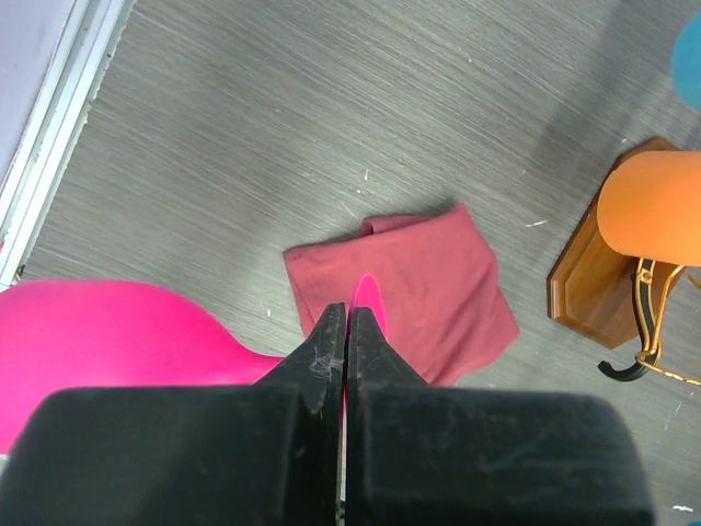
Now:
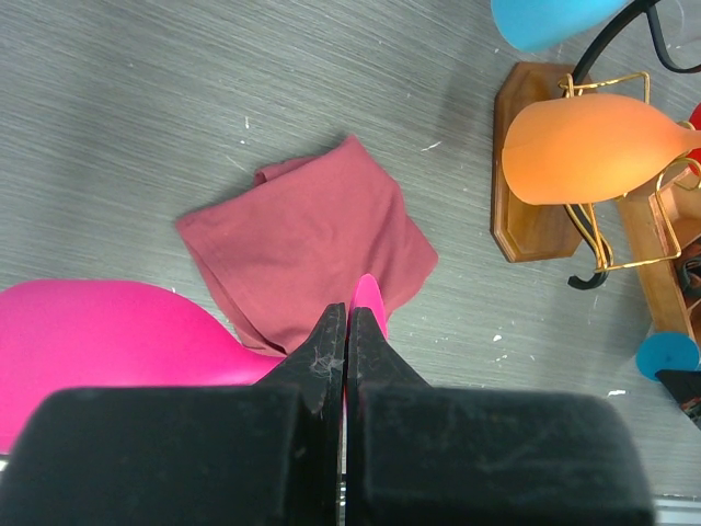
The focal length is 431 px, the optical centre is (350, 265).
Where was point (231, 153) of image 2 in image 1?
[346, 200]
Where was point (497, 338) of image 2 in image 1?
hidden
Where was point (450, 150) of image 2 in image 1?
[554, 230]
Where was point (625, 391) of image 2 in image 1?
[693, 509]
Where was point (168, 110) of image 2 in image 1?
[300, 153]
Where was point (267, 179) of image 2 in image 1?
[375, 230]
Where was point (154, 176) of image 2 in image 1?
[275, 209]
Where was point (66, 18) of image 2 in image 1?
[234, 65]
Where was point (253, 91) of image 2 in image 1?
[378, 147]
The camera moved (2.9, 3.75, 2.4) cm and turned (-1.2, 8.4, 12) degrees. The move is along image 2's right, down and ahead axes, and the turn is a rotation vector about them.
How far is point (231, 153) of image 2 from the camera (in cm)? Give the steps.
Match in image 1: (346, 200)
Lens distortion: small
Corrected for the turn = (346, 200) rotated by (1.2, -8.4, -12) degrees = (268, 199)
Disparity in y = 199 − 153 = 46 px
Pixels from centre = 199 − 265 = -66 px
Depth = (focal length × move down − pixels from centre × move ahead) ÷ disparity = (431 × 3.75 − (-66) × 2.4) ÷ 46 = (1616.25 − (-158.4)) ÷ 46 = 1774.65 ÷ 46 = 38.6 cm
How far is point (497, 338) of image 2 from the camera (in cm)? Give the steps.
Match in image 1: hidden, so can't triangulate
Estimated depth ≈ 51.5 cm
